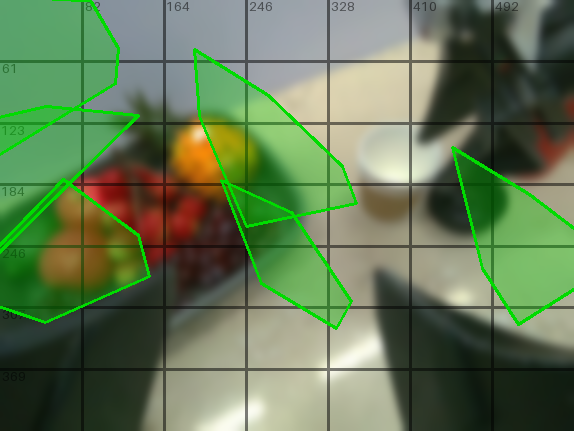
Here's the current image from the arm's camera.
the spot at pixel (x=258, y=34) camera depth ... 0.503 m
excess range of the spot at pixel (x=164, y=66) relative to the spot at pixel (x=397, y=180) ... 0.086 m
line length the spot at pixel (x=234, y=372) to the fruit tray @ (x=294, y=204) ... 0.200 m
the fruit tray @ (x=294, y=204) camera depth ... 0.424 m
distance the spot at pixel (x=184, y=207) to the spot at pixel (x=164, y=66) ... 0.202 m
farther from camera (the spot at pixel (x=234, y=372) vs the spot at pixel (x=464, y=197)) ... the spot at pixel (x=464, y=197)
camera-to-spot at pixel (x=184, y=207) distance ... 0.439 m
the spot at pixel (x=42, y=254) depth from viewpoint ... 0.382 m
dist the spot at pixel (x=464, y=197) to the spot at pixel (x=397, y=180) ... 0.112 m
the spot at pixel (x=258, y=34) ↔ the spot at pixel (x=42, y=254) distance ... 0.399 m
